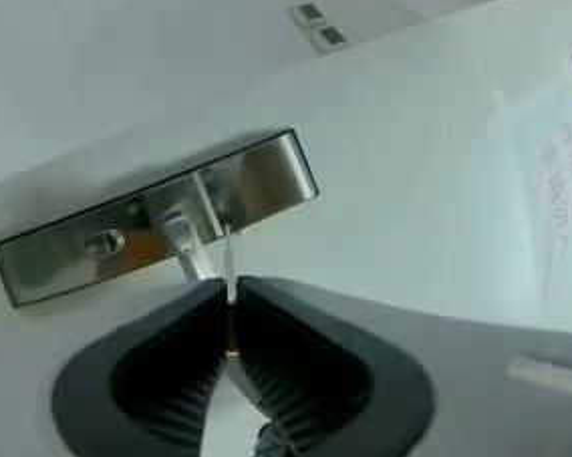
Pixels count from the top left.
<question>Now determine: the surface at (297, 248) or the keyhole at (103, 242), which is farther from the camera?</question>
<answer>The surface at (297, 248)</answer>
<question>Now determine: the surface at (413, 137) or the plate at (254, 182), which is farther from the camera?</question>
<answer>The surface at (413, 137)</answer>
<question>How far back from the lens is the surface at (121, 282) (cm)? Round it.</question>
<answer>Roughly 27 centimeters</answer>
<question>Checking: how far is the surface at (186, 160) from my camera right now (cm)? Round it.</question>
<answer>Roughly 26 centimeters</answer>
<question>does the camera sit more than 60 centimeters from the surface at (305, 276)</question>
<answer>No</answer>
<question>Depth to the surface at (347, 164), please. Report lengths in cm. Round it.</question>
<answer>Roughly 31 centimeters</answer>
